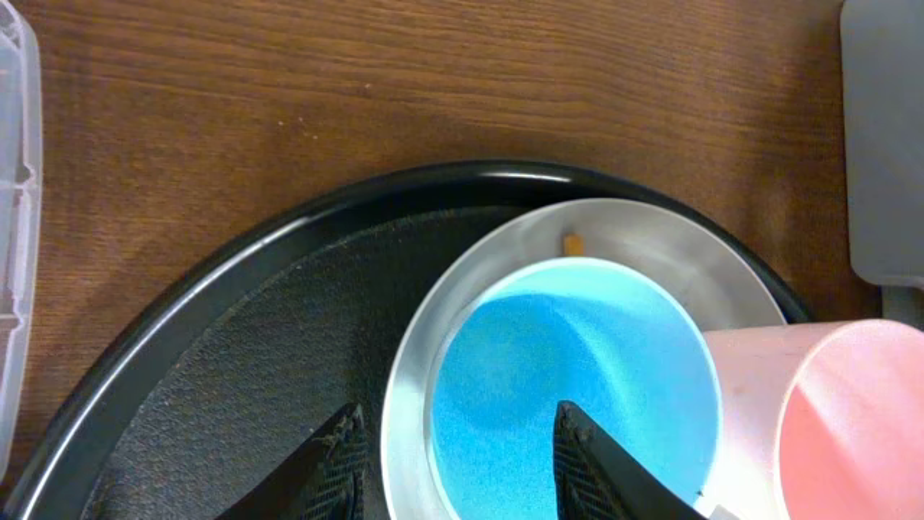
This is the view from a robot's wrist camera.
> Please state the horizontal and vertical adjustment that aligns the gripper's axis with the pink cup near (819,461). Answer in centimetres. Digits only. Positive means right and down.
(+13.2, +6.9)
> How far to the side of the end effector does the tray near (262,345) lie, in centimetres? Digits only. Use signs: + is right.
-7.7
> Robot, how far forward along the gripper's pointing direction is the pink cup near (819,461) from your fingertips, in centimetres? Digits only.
5.0
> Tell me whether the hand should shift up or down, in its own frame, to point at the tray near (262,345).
down
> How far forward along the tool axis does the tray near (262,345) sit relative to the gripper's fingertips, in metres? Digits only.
0.078
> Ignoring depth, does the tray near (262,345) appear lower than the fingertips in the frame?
no
